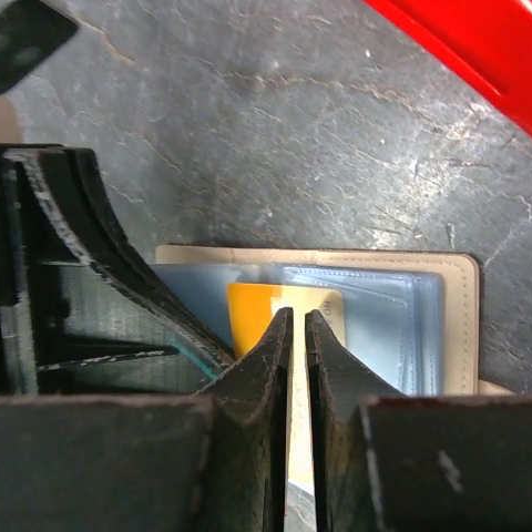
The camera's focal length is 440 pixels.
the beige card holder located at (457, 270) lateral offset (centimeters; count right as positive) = +5.0
